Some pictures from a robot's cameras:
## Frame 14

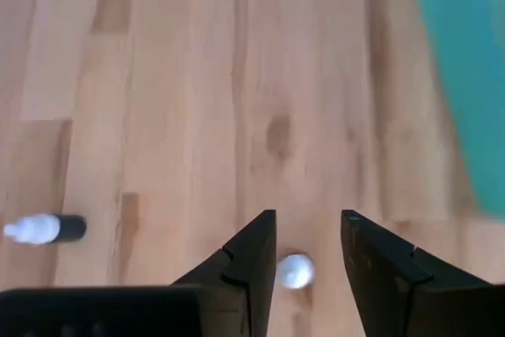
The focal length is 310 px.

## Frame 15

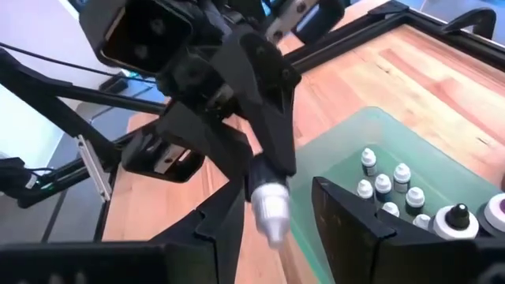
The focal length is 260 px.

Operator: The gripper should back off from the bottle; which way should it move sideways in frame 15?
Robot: left
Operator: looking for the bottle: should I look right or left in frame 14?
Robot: left
